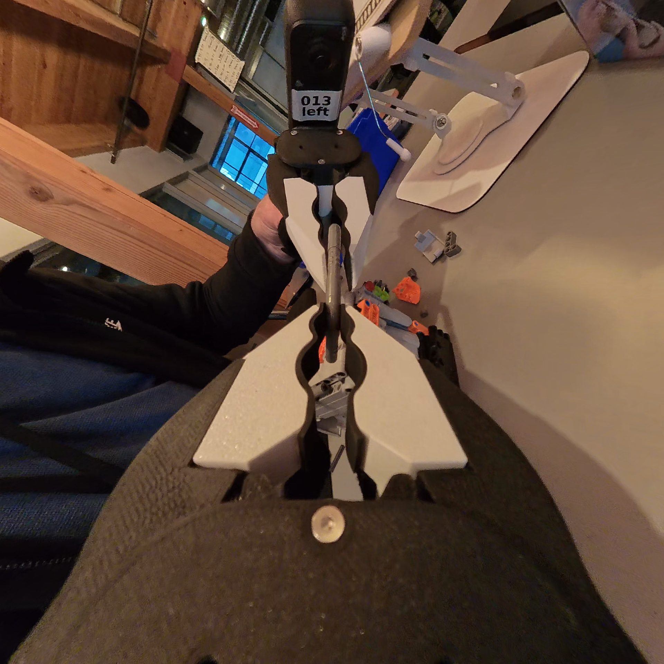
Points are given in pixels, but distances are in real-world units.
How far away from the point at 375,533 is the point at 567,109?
0.37m

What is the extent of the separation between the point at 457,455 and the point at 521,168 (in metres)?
0.32

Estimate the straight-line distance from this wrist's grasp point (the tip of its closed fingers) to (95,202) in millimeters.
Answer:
897

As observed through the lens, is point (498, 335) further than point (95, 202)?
No

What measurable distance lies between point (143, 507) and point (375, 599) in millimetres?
46

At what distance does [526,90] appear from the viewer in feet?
1.00

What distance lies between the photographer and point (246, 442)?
67 mm

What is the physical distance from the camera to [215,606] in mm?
40

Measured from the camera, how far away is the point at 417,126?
0.55m

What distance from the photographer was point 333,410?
8.13 inches

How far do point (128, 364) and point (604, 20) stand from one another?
560mm

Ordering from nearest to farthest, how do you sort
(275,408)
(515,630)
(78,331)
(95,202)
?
(515,630)
(275,408)
(78,331)
(95,202)

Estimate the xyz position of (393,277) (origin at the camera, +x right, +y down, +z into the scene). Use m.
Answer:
(0.083, -0.073, 0.377)

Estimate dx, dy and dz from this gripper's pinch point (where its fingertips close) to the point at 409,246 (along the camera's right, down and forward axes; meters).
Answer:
(0.104, -0.100, 0.223)

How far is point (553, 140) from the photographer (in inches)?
9.82

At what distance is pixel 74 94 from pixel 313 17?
15.915 feet

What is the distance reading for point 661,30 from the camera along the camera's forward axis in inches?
7.18

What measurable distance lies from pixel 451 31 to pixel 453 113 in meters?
0.40

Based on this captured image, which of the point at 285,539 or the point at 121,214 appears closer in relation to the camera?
the point at 285,539

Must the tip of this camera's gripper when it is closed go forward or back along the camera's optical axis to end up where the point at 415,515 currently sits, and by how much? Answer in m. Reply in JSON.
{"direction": "back", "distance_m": 0.102}

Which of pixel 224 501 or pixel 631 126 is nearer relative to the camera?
pixel 224 501

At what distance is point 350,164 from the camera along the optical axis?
0.23 m

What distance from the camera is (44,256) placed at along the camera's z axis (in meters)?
2.31

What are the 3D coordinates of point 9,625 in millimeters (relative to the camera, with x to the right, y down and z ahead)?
(-238, 216, 205)

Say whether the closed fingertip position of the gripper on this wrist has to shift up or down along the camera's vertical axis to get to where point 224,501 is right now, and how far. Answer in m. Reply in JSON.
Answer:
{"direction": "down", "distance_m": 0.049}

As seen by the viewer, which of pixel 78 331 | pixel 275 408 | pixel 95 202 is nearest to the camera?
pixel 275 408

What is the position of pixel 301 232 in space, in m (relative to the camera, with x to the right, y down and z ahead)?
(-0.023, -0.073, 0.205)
